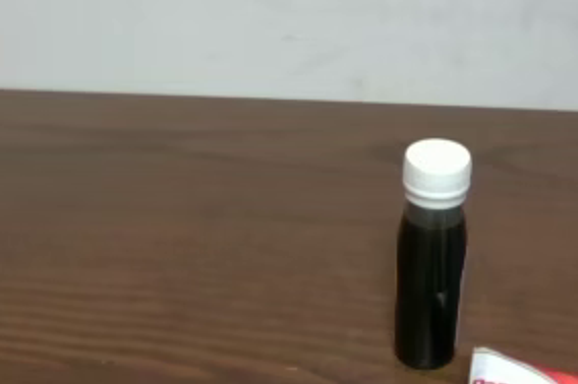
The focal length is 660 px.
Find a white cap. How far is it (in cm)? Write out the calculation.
Position in the image: (436, 161)
Endpoints: (437, 139), (437, 208)
Span in pixels = 208 - 139 = 69 px
Physical span ≈ 3.2 cm
Depth = focal length · physical span / span in pixels = 660 · 3.2 / 69 = 30.6 cm
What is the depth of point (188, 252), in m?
0.418
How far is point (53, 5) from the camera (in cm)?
59.7
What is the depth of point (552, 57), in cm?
57.8
